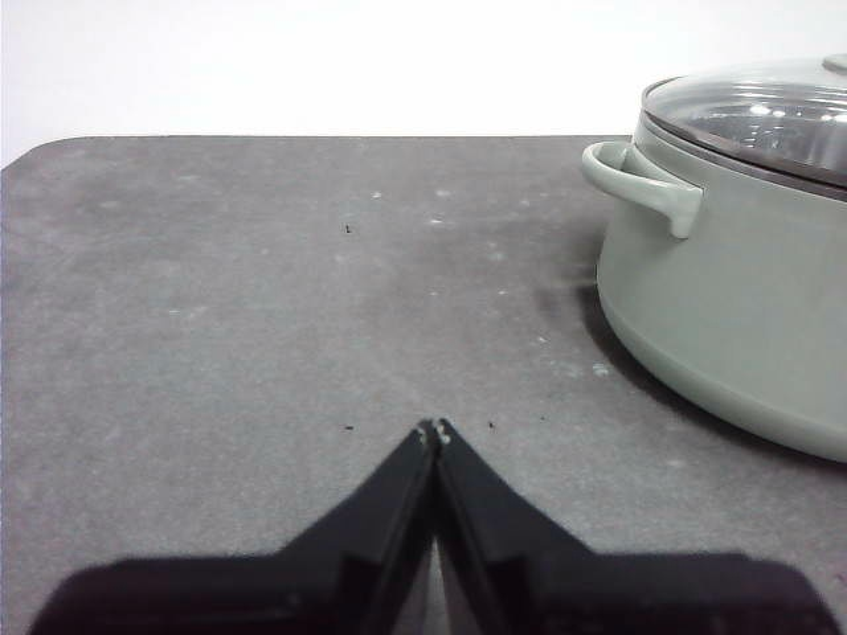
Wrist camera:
In the pointing direction, the distance still to close between the jaws and the pot at [741, 304] is 5.4 in.
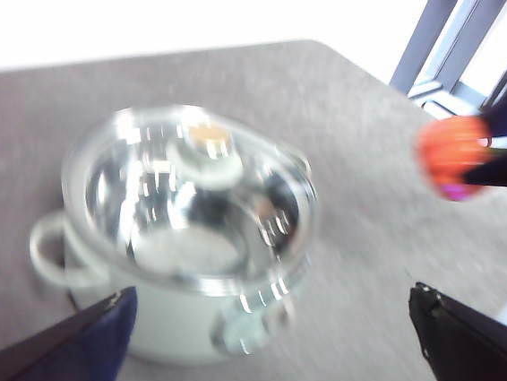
In the pointing direction, the distance still to close between the jaws and the pot at [179, 261] is 12.7 in.
